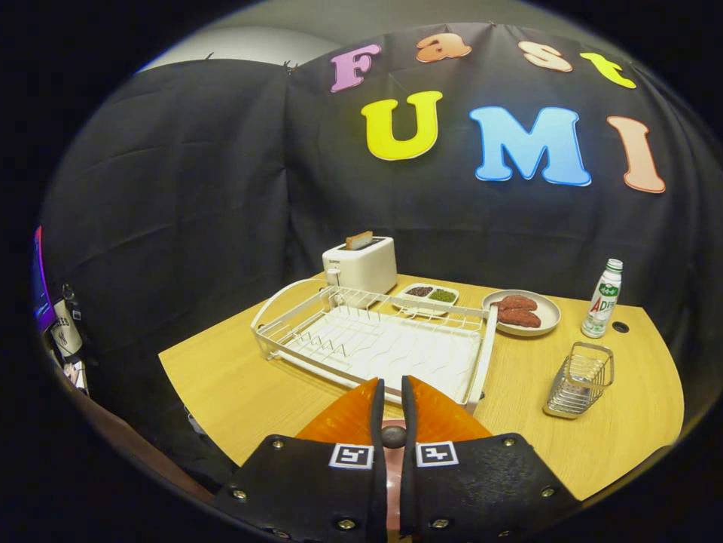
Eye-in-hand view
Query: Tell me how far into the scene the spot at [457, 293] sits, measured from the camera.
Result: Around 649 millimeters.
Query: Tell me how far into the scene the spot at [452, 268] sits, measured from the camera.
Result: Around 763 millimeters.
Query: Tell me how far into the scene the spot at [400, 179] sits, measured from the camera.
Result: Around 774 millimeters.
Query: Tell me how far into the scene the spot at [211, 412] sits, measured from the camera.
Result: Around 270 millimeters.
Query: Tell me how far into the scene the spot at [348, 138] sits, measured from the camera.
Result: Around 827 millimeters.
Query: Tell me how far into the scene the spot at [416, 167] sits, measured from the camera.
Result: Around 728 millimeters.
